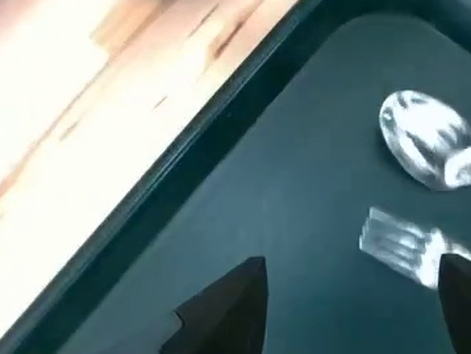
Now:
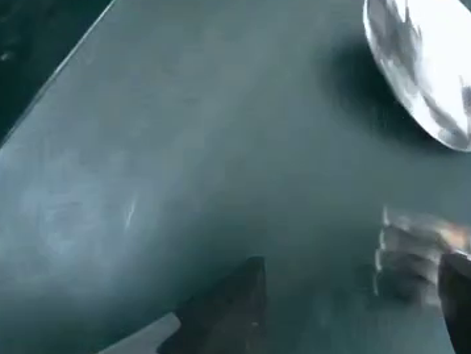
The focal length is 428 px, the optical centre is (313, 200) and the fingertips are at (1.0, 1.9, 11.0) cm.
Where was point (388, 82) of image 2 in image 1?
[389, 147]
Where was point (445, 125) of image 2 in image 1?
[425, 174]
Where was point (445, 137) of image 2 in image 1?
[425, 181]
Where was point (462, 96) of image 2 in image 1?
[435, 159]
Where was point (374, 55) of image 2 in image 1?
[382, 133]
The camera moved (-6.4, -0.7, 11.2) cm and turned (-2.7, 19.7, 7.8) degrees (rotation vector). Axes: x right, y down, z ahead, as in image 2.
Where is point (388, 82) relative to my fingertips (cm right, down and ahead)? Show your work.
Same point in image 1: (389, 147)
Lens distortion: small
Corrected for the turn = (389, 147) rotated by (2.7, -19.7, -7.8) degrees = (231, 126)
Disparity in x = 231 − 388 = -157 px
Pixels from centre = 231 − 313 = -82 px
Depth = (focal length × move right − pixels from centre × move ahead) / disparity = (428 × (-6.4) − (-82) × 11.2) / (-157) = (-2739.2 − (-918.4)) / (-157) = -1820.8 / (-157) = 11.6 cm
Right of the camera = (x − centre x) × depth / focal length = (388 − 313) × 11.6 / 428 = 2.0 cm
Down from the camera = (y − centre y) × depth / focal length = (82 − 200) × 11.6 / 428 = -3.2 cm
From the fingertips = (right, down, depth) − fingertips = (2.0, -3.2, 11.6) − (1.0, 1.9, 11.0) = (1.0, -5.1, 0.6) cm
Would closing now pinch that exact spot? no
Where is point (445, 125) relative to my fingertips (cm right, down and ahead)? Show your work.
Same point in image 1: (425, 174)
Lens distortion: small
Corrected for the turn = (425, 174) rotated by (2.7, -19.7, -7.8) degrees = (270, 150)
Disparity in x = 270 − 445 = -175 px
Pixels from centre = 270 − 313 = -43 px
Depth = (focal length × move right − pixels from centre × move ahead) / disparity = (428 × (-6.4) − (-43) × 11.2) / (-175) = (-2739.2 − (-481.6)) / (-175) = -2257.6 / (-175) = 12.9 cm
Right of the camera = (x − centre x) × depth / focal length = (445 − 313) × 12.9 / 428 = 4.0 cm
Down from the camera = (y − centre y) × depth / focal length = (125 − 200) × 12.9 / 428 = -2.3 cm
From the fingertips = (right, down, depth) − fingertips = (4.0, -2.3, 12.9) − (1.0, 1.9, 11.0) = (3.0, -4.2, 1.9) cm
Would closing now pinch that exact spot? no
